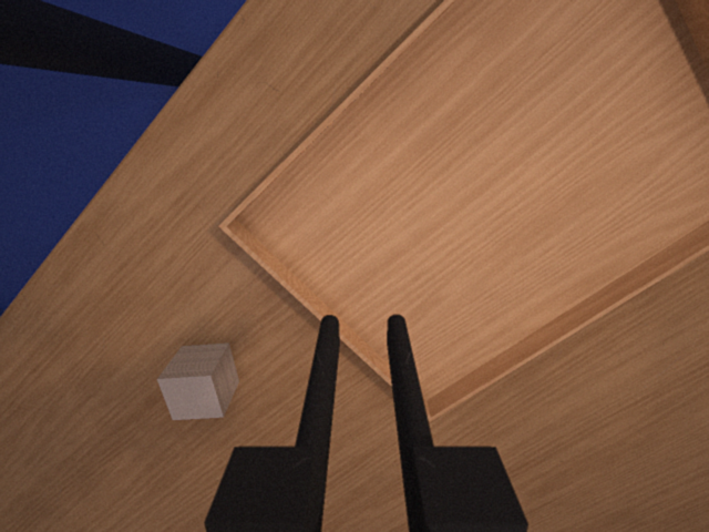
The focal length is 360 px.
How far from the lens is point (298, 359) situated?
0.32 meters

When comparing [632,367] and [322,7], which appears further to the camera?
[632,367]

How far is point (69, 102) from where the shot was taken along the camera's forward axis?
3.526 ft

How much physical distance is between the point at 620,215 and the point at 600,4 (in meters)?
0.14

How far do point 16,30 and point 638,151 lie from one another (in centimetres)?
67.3

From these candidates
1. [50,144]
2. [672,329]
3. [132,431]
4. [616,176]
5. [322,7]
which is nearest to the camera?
[322,7]

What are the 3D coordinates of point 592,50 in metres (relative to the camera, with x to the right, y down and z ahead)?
(0.148, -0.134, 0.224)

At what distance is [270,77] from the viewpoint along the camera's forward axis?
0.23 metres

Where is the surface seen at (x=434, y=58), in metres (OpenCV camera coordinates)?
(0.050, -0.130, 0.227)

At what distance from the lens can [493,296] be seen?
0.29 metres

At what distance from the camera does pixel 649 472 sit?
376 millimetres

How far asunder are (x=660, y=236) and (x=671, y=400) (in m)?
0.17

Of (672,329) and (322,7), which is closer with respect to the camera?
(322,7)

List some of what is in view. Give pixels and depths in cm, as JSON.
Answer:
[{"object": "cube", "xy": [199, 381], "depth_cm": 28.1}, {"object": "tray", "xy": [496, 184], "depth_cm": 25.7}]

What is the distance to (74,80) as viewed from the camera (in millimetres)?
1051

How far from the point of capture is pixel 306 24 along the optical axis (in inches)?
8.78

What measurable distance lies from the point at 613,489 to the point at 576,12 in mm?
450

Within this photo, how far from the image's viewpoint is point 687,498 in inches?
15.39
